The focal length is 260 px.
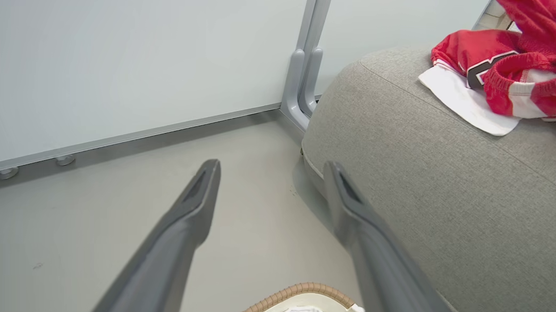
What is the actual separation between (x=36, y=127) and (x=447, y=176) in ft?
2.093

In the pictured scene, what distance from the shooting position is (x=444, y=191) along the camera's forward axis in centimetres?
32.9

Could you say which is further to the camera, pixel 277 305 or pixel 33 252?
pixel 33 252

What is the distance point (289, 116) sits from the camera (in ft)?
2.359

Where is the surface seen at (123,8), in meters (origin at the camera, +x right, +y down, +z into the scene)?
(-0.239, -0.230, 0.384)

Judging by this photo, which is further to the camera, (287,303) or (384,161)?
(384,161)

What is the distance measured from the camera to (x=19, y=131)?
1.327 feet

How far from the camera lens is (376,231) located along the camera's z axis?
79mm

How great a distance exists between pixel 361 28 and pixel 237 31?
39.5cm

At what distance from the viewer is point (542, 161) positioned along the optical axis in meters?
0.290

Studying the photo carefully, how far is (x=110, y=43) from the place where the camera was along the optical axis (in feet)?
1.332

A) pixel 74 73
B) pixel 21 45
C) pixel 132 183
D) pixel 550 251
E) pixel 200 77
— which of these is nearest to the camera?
pixel 550 251

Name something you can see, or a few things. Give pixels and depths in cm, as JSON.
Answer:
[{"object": "grey post", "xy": [306, 78], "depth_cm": 71.9}, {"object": "basket", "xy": [264, 305], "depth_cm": 28.0}, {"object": "clothing", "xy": [525, 73], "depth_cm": 30.6}, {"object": "seat", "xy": [456, 184], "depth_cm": 32.0}]

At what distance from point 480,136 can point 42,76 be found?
62.0 cm

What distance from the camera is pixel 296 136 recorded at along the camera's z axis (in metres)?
0.727

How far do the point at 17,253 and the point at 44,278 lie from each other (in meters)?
0.059

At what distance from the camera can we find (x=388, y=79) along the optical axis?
0.383 m

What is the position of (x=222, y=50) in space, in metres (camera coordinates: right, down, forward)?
(-0.114, -0.219, 0.535)
